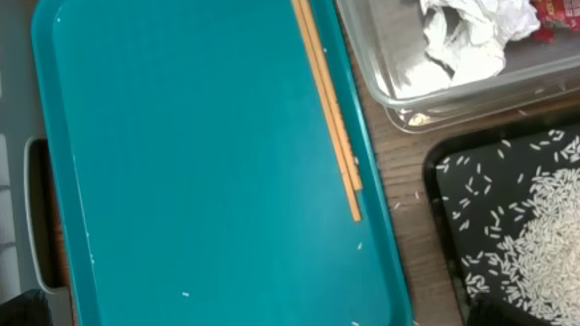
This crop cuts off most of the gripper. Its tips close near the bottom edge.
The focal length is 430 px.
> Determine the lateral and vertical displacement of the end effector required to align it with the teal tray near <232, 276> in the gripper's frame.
Left: 23 millimeters and down: 177 millimeters.
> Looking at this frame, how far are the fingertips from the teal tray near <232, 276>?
~287 millimeters.
